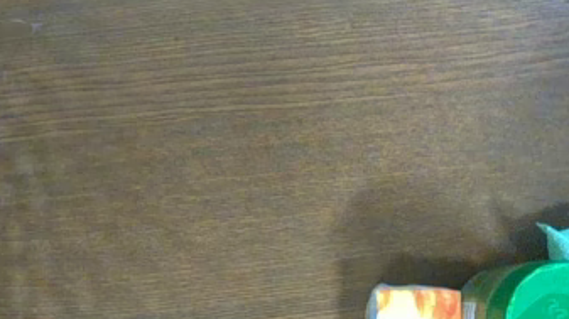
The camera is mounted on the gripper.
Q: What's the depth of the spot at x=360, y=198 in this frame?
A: Roughly 36.9 cm.
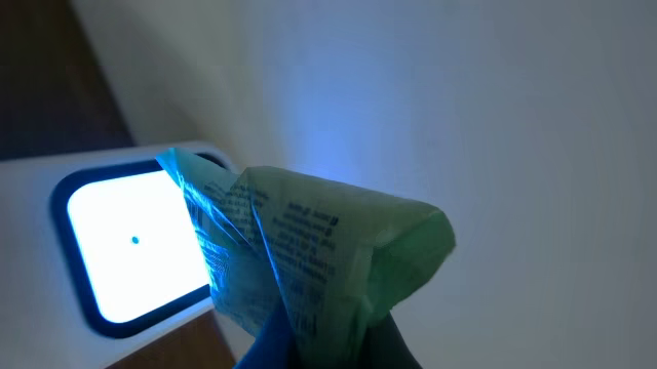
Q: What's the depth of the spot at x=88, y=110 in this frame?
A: Roughly 22.5 cm.
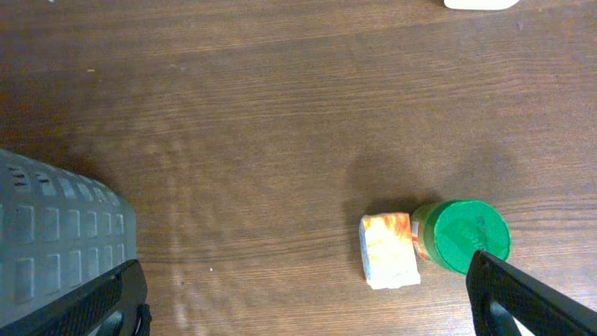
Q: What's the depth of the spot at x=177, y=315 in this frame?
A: Roughly 34.8 cm.
